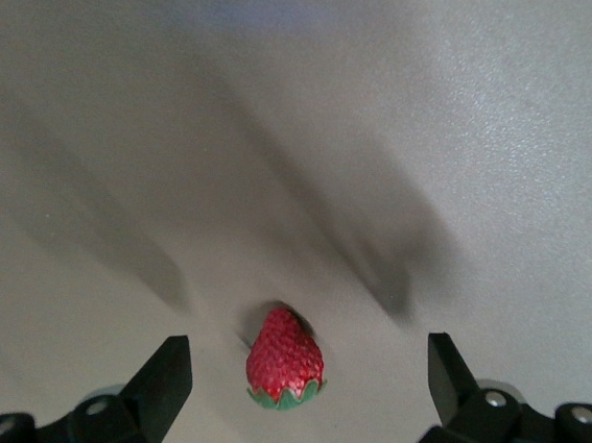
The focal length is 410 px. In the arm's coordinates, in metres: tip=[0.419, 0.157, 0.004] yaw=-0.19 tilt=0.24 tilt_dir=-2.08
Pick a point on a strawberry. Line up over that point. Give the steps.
Strawberry: at (284, 364)
Where the gripper would land: (310, 341)
Error right in the picture ~ -0.007 m
Error up in the picture ~ 0.004 m
Picture right, in the arm's axes = (cos(yaw), sin(yaw)) = (cos(-0.19), sin(-0.19)) = (0.982, -0.189)
Picture up, in the arm's axes = (-sin(yaw), cos(yaw)) = (0.189, 0.982)
Move = error right * picture right + error up * picture up = -0.007 * (0.982, -0.189) + 0.004 * (0.189, 0.982) = (-0.006, 0.005) m
New position = tip + move = (0.419, 0.157) + (-0.006, 0.005) = (0.413, 0.162) m
Length of the move = sqrt((-0.006)**2 + 0.005**2) = 0.008 m
Lined up already (within 0.02 m)? 0.008 < 0.02, so yes
